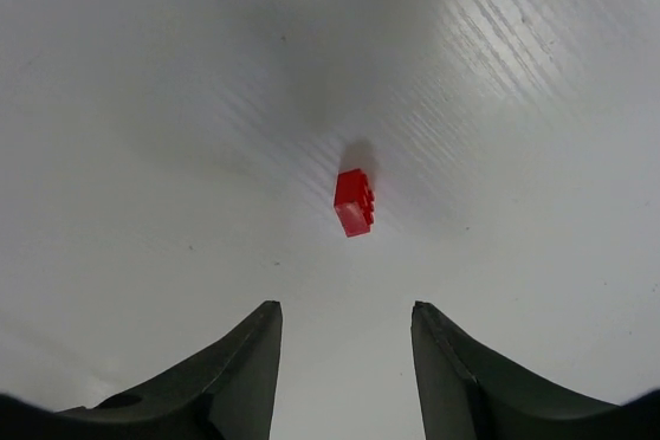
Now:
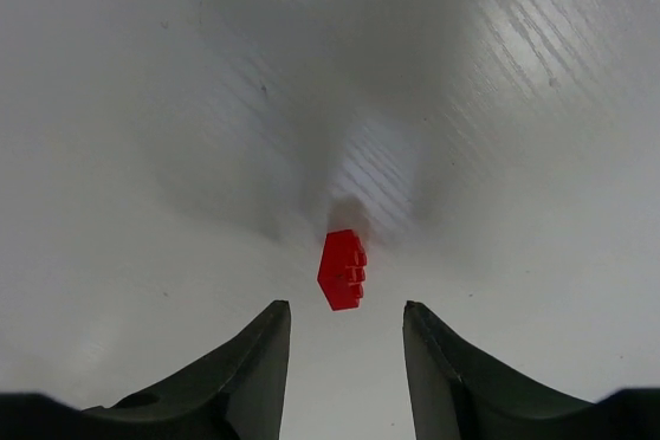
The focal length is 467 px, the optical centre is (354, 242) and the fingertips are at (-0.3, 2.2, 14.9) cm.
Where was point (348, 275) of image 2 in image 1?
[360, 204]
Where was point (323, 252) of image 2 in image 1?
[337, 188]
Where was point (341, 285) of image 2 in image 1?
[354, 212]
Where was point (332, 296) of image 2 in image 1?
[347, 222]
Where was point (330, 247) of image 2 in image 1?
[342, 184]
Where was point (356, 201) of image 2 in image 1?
[366, 142]
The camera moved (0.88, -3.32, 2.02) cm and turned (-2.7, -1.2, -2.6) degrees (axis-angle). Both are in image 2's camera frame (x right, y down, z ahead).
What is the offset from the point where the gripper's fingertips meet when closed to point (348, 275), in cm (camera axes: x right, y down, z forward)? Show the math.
Same point in image 1: (360, 204)
Lens distortion: small
With the camera's turn undone = (360, 204) rotated by (2.7, 1.2, 2.6) degrees = (372, 182)
Parallax in y = 182 - 275 = -93 px
Pixels from centre = 182 - 242 = -60 px
Depth = (focal length * move down - pixels from centre * move ahead) / parallax = (467 * (-3.32) - (-60) * 2.02) / (-93) = (-1550.44 - (-121.2)) / (-93) = -1429.24 / (-93) = 15.4 cm
Right of the camera = (x - centre x) * depth / focal length = (348 - 354) * 15.4 / 467 = -0.2 cm
Down from the camera = (y - centre y) * depth / focal length = (275 - 242) * 15.4 / 467 = 1.1 cm
From the fingertips = (right, down, depth) - fingertips = (-0.2, 1.1, 15.4) - (-0.3, 2.2, 14.9) = (0.1, -1.1, 0.5) cm
Between the fingers? maybe
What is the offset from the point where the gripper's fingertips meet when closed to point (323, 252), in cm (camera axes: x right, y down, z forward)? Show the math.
Same point in image 1: (337, 188)
Lens distortion: small
With the camera's turn undone = (337, 188) rotated by (2.7, 1.2, 2.6) degrees = (350, 165)
Parallax in y = 165 - 252 = -87 px
Pixels from centre = 165 - 242 = -77 px
Depth = (focal length * move down - pixels from centre * move ahead) / parallax = (467 * (-3.32) - (-77) * 2.02) / (-87) = (-1550.44 - (-155.54)) / (-87) = -1394.9 / (-87) = 16.0 cm
Right of the camera = (x - centre x) * depth / focal length = (323 - 354) * 16.0 / 467 = -1.1 cm
Down from the camera = (y - centre y) * depth / focal length = (252 - 242) * 16.0 / 467 = 0.3 cm
From the fingertips = (right, down, depth) - fingertips = (-1.1, 0.3, 16.0) - (-0.3, 2.2, 14.9) = (-0.8, -1.9, 1.1) cm
Between the fingers? no
